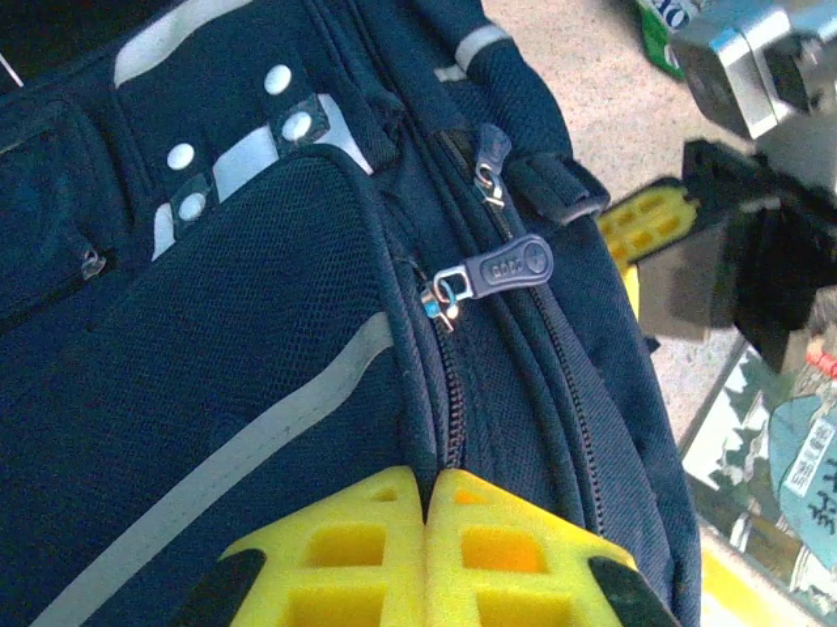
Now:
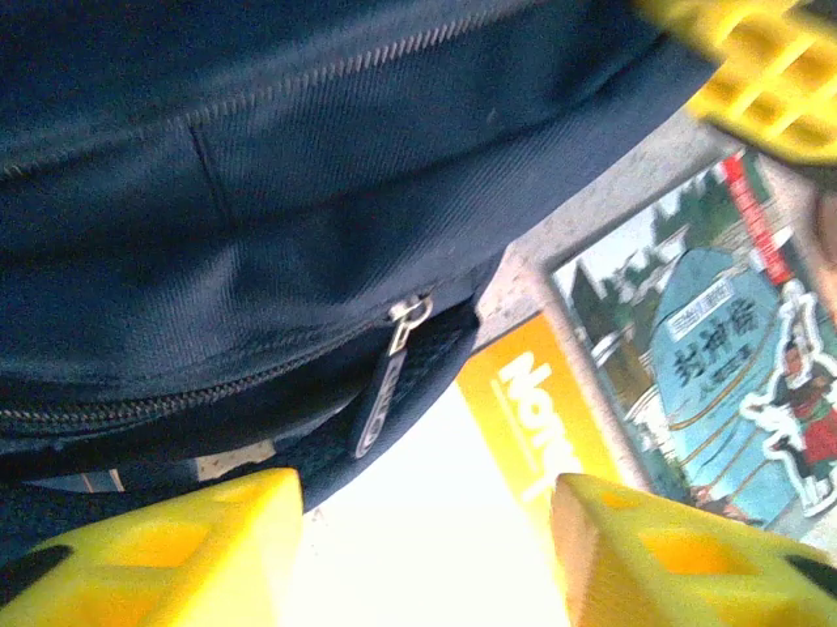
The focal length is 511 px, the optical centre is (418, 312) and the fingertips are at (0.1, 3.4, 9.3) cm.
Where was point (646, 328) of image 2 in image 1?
[769, 496]
